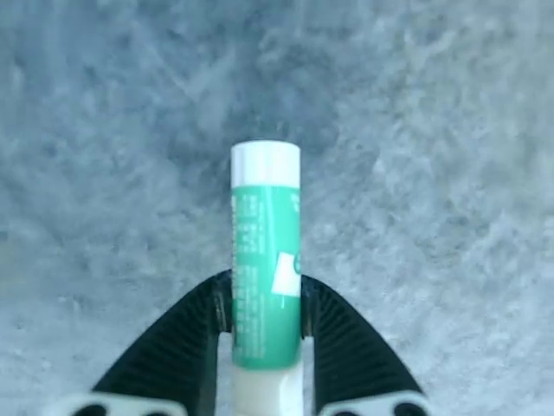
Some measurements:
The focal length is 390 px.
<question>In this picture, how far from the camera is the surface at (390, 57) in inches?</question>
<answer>4.3 inches</answer>
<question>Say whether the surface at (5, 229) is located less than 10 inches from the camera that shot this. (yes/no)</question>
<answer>yes</answer>
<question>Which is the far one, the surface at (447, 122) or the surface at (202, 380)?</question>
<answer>the surface at (447, 122)</answer>
